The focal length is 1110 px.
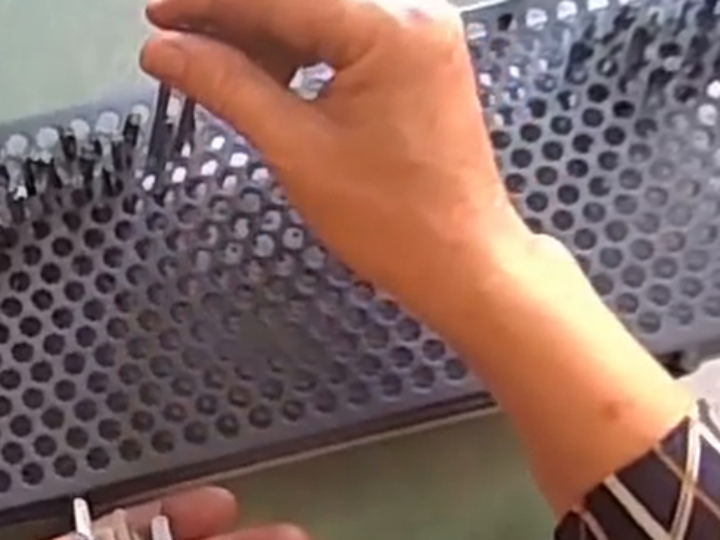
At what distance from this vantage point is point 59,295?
39.1 centimetres

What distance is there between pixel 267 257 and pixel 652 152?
148 mm

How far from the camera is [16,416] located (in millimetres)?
374

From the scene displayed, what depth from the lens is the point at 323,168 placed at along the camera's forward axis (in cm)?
34.5

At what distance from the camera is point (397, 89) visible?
1.110ft

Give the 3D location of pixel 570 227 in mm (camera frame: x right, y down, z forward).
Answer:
(70, -13, 442)

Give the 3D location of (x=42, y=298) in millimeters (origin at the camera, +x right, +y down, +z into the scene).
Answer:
(-113, 9, 389)

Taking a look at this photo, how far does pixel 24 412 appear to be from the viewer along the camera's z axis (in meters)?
0.375

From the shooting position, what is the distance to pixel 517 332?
0.345m

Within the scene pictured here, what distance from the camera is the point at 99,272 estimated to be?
0.397m

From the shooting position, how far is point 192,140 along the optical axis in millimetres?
410

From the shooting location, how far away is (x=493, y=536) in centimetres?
45.8

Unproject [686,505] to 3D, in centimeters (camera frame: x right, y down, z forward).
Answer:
(8.6, 6.7, 34.0)
